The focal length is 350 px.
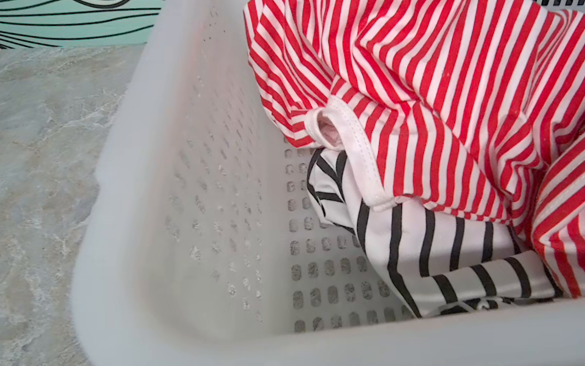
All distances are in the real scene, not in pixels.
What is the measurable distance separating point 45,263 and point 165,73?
15.1 cm

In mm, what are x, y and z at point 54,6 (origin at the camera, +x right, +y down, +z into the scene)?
(-247, -173, 420)

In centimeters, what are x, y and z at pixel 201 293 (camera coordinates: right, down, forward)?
(-2.9, 3.5, 11.8)

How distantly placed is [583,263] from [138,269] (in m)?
0.167

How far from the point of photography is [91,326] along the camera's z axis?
80 millimetres

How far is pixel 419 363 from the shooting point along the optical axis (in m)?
0.071

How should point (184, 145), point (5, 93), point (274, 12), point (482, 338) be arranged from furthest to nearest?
point (5, 93) > point (274, 12) > point (184, 145) > point (482, 338)

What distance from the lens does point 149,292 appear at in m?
0.089

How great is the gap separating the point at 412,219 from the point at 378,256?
2.6 cm

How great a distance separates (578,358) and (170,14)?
20.6 centimetres

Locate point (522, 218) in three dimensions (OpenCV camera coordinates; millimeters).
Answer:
(127, 18, 174)

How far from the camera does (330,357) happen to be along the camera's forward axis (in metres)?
0.073

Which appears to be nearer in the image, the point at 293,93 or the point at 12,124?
the point at 293,93

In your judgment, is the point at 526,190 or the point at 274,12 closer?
the point at 526,190

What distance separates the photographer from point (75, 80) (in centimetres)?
36.6

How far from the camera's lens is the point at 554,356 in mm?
70

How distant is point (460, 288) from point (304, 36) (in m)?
0.167

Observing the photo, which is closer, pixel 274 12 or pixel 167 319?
pixel 167 319

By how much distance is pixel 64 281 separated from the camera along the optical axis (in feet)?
0.713

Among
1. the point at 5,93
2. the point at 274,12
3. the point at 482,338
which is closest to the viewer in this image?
the point at 482,338

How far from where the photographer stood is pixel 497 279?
0.143 meters

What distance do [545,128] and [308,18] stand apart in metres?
0.148

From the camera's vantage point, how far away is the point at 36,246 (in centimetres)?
23.6
